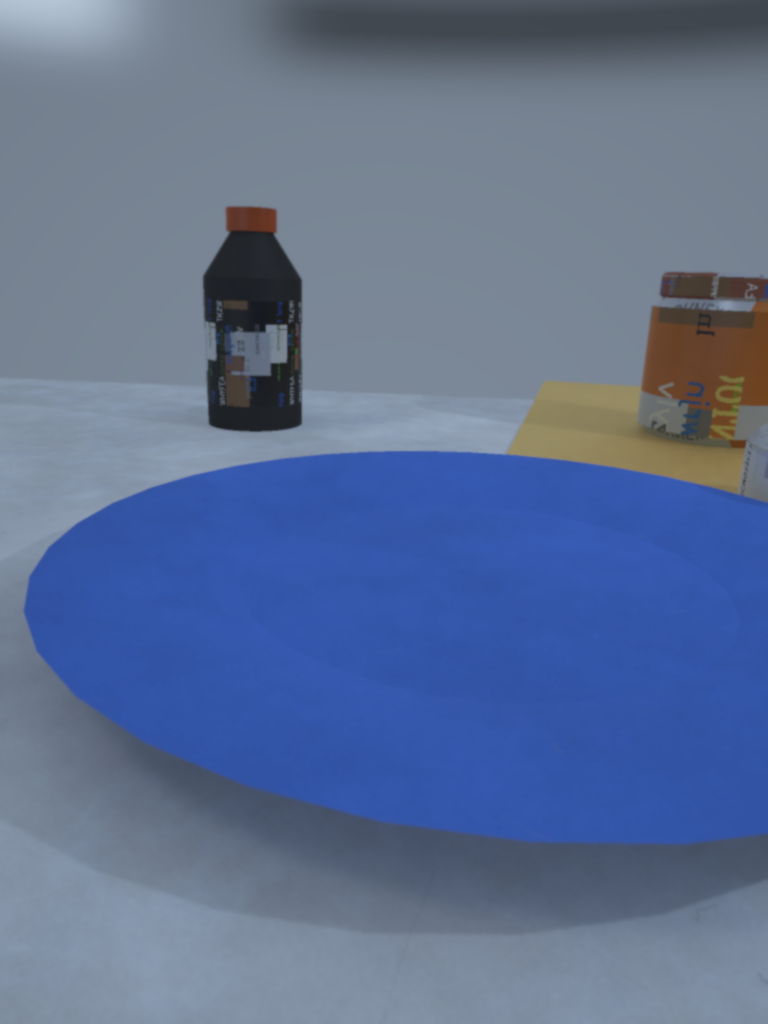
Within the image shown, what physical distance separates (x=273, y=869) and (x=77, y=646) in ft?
0.223

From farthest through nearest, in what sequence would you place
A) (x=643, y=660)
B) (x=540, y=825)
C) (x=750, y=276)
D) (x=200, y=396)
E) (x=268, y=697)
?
(x=200, y=396) > (x=750, y=276) > (x=643, y=660) > (x=268, y=697) > (x=540, y=825)

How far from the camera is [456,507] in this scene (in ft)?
0.983

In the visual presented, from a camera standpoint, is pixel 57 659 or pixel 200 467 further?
pixel 200 467

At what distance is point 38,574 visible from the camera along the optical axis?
196mm

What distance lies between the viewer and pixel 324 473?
31.4 cm

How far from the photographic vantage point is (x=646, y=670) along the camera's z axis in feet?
0.584

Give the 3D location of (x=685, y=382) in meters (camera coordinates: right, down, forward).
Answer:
(0.178, -0.076, 0.443)

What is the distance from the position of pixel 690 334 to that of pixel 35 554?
0.366m

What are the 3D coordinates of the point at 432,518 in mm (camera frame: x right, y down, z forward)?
(18, 2, 285)

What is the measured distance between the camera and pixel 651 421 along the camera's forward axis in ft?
1.534

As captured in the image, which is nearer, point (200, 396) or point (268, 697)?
point (268, 697)

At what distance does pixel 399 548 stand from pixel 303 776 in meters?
0.136

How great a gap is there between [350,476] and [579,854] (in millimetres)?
206

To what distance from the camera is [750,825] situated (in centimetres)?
11.3

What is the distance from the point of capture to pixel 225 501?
0.274 meters

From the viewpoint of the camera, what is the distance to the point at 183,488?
0.918 ft
